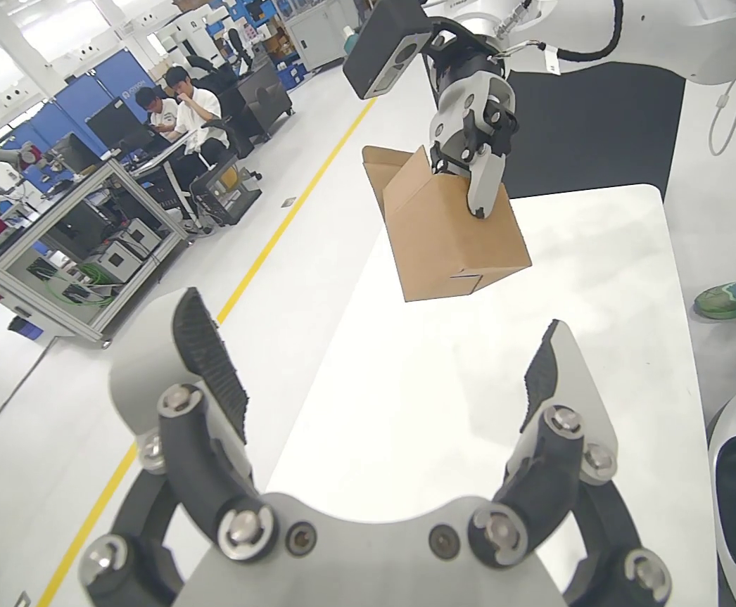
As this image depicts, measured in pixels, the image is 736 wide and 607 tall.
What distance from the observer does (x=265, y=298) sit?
84.03 inches

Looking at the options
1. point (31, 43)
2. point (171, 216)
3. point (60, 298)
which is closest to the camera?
point (60, 298)

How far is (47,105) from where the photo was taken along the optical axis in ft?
15.507

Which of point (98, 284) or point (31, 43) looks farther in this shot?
point (31, 43)

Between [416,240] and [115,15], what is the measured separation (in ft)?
27.791

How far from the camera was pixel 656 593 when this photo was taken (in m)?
0.059

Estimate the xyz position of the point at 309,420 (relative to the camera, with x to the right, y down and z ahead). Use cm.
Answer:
(-10.7, 21.6, 62.1)

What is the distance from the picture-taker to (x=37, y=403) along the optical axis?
2616 mm

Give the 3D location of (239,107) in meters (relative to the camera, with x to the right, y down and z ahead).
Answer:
(-1.586, -2.423, 4.094)

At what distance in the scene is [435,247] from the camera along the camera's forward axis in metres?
0.268

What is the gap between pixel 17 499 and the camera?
6.407 ft

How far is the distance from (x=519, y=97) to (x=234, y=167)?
2.779 meters

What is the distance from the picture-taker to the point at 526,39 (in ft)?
0.926

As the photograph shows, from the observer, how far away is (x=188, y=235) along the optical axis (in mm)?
3270

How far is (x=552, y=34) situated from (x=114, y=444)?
8.234 ft

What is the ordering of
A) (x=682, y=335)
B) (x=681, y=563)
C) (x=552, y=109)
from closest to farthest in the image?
1. (x=681, y=563)
2. (x=682, y=335)
3. (x=552, y=109)

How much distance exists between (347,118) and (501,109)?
3884 millimetres

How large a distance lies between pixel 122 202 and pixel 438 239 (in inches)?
153.90

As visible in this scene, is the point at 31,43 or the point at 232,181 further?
the point at 31,43

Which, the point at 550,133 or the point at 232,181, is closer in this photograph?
the point at 550,133

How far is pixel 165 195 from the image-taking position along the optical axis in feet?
10.171

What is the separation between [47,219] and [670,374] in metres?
3.407

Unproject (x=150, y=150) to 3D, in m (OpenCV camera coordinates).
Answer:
(-1.898, -1.334, 2.879)
